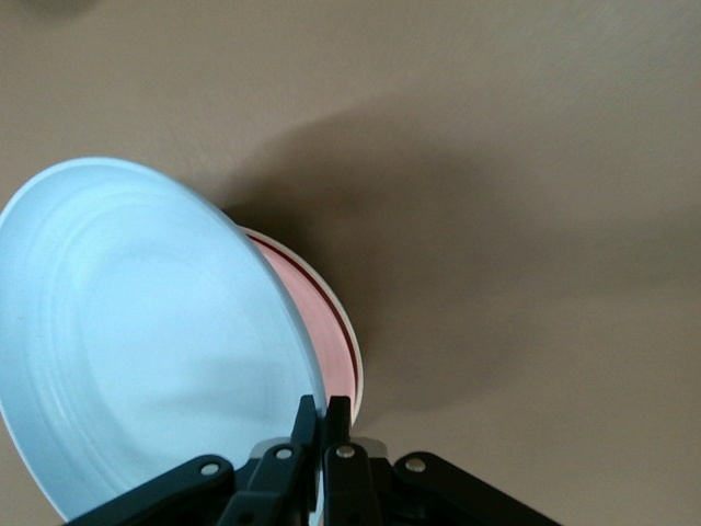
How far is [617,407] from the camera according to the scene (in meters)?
0.26

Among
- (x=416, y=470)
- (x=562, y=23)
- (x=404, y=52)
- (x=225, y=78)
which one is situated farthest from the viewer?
(x=225, y=78)

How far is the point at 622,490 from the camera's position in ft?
0.89

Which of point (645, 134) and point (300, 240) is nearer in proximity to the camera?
point (645, 134)

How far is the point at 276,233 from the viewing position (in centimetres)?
28.2

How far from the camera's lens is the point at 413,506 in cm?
10.5

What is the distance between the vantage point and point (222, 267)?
18.8cm

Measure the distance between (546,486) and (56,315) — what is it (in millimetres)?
319

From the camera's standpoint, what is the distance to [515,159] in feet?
0.75

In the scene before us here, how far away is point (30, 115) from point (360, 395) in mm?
313

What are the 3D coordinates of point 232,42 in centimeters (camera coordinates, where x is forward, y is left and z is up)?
(24.9, 7.1, 13.2)

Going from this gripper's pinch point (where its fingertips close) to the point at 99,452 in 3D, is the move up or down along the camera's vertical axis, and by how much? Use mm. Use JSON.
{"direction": "down", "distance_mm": 43}

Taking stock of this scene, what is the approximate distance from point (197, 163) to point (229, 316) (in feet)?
0.44

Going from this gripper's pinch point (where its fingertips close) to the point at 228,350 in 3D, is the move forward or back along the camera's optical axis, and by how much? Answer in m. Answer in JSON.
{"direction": "forward", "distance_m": 0.039}

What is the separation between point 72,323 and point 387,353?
186 millimetres

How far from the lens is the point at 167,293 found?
20.5cm

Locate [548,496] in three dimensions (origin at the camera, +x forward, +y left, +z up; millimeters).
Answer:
(287, -133, -159)

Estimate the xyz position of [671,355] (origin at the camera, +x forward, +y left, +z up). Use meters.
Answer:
(0.238, -0.181, -0.052)

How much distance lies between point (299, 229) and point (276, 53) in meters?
0.10

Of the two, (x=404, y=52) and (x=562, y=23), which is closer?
(x=562, y=23)

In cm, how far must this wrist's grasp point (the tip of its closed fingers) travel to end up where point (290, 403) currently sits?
3.4

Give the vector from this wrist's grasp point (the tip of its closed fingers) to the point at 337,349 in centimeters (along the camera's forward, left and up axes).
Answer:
(9.5, -0.1, 0.8)

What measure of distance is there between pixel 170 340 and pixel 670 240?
0.865 feet

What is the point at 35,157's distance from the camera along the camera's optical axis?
321mm

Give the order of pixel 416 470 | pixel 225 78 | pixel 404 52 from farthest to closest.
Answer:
pixel 225 78 → pixel 404 52 → pixel 416 470

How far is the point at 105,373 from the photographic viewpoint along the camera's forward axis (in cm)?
22.9
